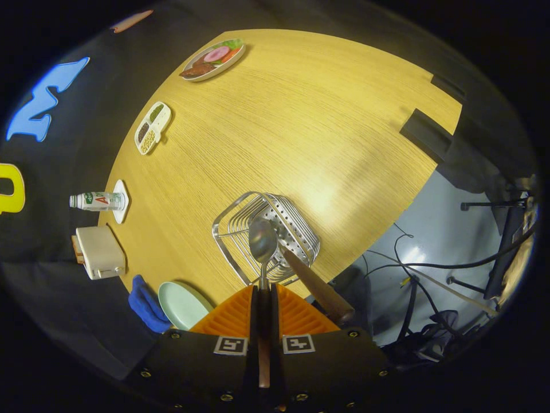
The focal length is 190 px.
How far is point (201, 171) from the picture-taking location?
0.335 m

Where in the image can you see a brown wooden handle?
[319, 287]

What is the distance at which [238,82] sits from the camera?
1.047ft

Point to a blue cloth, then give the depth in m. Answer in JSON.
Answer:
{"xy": [145, 304], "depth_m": 0.355}

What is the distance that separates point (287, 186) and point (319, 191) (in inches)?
1.86

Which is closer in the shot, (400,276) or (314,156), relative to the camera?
(314,156)

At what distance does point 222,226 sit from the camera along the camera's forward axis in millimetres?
306

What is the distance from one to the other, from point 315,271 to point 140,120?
30.17 inches

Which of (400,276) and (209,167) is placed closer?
(209,167)

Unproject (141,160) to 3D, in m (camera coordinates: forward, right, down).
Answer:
(0.452, -0.402, -0.167)

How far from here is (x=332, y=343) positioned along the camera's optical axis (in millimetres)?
59

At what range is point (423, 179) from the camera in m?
0.195

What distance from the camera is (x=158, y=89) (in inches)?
18.39

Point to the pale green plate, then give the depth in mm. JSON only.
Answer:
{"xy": [180, 304], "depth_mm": 350}

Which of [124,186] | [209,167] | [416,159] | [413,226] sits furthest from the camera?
[413,226]

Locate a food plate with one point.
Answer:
(212,59)

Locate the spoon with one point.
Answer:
(263,244)

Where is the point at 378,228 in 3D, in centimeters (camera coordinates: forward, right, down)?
(21.9, 13.7, 3.2)

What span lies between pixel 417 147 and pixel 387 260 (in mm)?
875

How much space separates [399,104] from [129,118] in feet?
2.687

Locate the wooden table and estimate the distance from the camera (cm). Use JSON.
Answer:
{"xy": [295, 126], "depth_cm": 26.5}

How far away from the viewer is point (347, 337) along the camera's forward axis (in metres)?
0.062

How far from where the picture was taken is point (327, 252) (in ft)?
0.798
